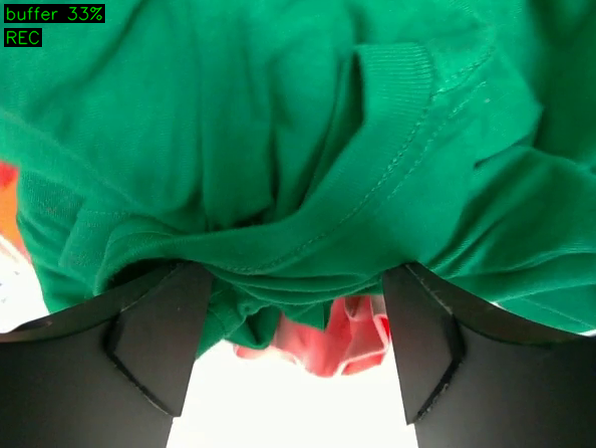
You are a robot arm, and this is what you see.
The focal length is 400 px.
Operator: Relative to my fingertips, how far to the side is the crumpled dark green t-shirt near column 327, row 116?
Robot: Right 1.1 centimetres
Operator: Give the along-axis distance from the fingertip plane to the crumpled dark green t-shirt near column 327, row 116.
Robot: About 1.3 centimetres
